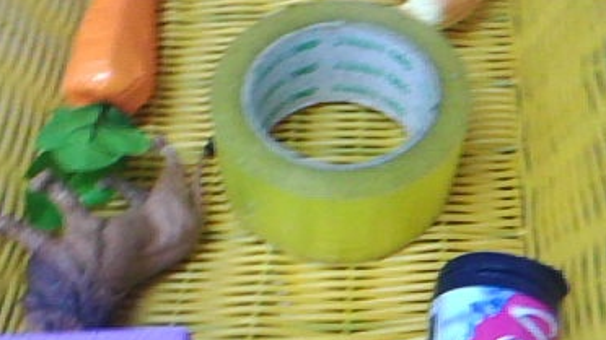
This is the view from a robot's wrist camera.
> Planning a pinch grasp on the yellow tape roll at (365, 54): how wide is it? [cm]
10.1 cm
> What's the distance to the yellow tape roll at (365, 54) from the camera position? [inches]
14.5 in
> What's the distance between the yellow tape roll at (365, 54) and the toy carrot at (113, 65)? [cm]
11.5 cm
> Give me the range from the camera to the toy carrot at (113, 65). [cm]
36.6 cm
